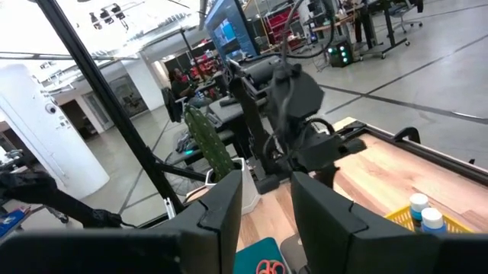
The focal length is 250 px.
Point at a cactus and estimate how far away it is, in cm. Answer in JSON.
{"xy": [202, 130], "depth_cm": 70.6}
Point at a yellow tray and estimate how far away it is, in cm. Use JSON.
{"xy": [399, 216], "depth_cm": 48.4}
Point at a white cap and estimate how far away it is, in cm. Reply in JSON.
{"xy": [432, 220], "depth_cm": 39.6}
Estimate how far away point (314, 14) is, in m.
5.51
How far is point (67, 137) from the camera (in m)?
3.84
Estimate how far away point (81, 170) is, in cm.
396.0
